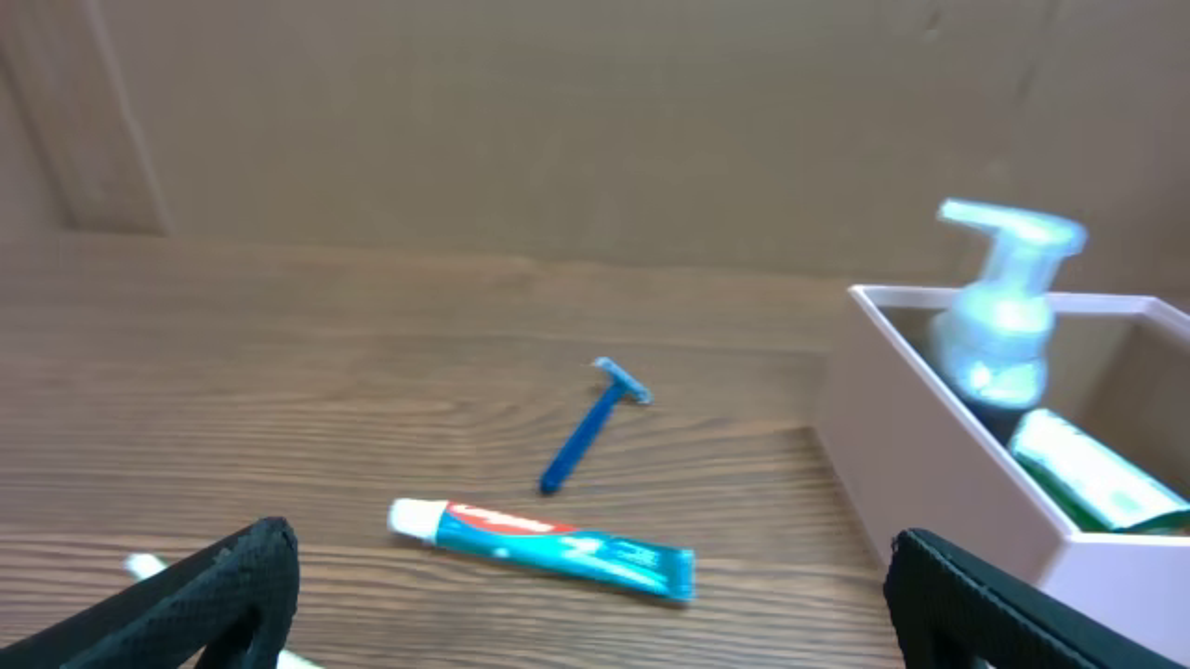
Seen from the camera, in which direction would pushing the tube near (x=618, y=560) sideways never bring it nearer to the bottle near (x=990, y=333): left or right?
1. left
2. right
1

Measured horizontally, which is nearer the left border of the photo: the tube or the bottle near (x=990, y=333)?
1. the bottle
2. the tube
2

Sliding a ruler held flat across the picture from its top edge downward, which of the tube or the bottle near (x=990, y=333) does the ruler reach first?
1. the bottle
2. the tube
1

If y counts upward from the bottom of the image, does min(y of the bottle near (x=990, y=333), y of the tube) equal the y of the bottle near (x=990, y=333)?
1. yes
2. no
2

Using clock directions with 12 straight ahead, is the box near (x=932, y=476) nearer 9 o'clock or 3 o'clock for someone behind the camera facing the same way?
1. 3 o'clock
2. 9 o'clock
1

